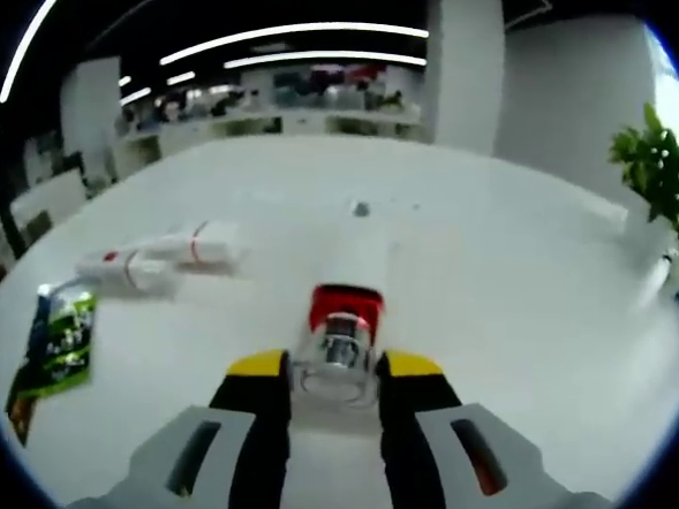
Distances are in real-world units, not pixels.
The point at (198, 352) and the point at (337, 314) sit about 9 cm from each other.
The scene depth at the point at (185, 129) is 197 cm.
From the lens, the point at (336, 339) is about 10 cm away.
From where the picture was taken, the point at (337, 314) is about 11 cm away.
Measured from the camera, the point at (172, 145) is 207 cm away.
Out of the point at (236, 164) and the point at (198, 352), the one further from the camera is the point at (236, 164).
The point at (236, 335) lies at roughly 14 cm from the camera.
